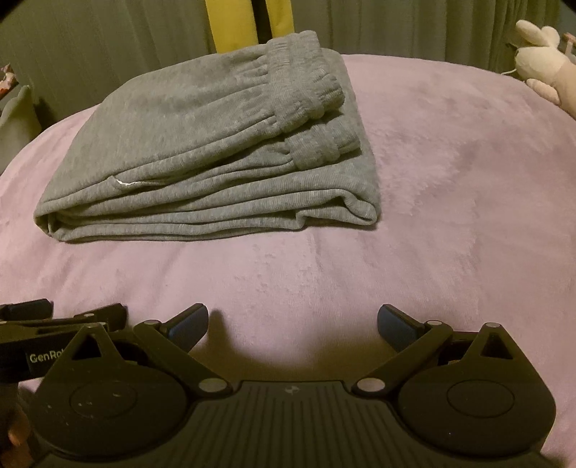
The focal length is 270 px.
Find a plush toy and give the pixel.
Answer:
(540,61)

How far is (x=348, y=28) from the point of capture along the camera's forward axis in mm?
816

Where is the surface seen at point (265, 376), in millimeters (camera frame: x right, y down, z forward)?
(-17, 77, 147)

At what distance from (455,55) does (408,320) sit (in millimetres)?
1308

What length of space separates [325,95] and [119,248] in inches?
8.41

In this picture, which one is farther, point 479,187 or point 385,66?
point 385,66

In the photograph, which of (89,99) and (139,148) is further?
(89,99)

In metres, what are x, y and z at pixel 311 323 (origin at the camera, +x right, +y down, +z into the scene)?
(0.011, 0.047, 0.162)

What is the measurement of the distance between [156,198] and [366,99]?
265mm

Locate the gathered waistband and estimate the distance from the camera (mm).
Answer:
(306, 79), 165 mm

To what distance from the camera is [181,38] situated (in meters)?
0.836

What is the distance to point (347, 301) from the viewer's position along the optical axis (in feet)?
0.548

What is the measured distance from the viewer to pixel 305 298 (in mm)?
172

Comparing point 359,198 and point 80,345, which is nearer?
point 80,345

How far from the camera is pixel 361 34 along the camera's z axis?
83.1 centimetres

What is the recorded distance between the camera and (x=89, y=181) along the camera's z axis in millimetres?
174

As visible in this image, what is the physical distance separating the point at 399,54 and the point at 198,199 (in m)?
1.167

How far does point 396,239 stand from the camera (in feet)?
0.612

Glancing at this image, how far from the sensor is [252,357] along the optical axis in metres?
0.154
